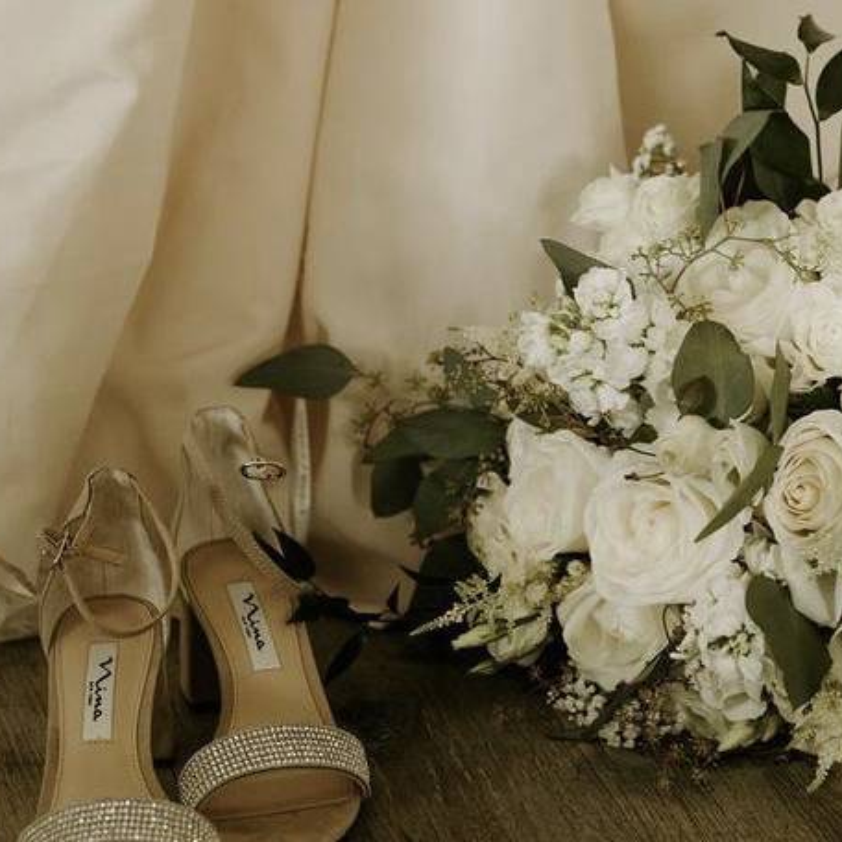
Estimate the ankle strap at pixel [102, 554]'s real width, not how big it looks in the image. Give it in meters. 0.066
Tell me how wide the white rose bloom at pixel [656, 532] is. Give it in meters. 0.072
i need the depth for the ankle strap at pixel [102, 554]
Give it in meters. 1.178
what depth is the shoe insole at pixel [264, 685] at
Give it in meters. 1.190
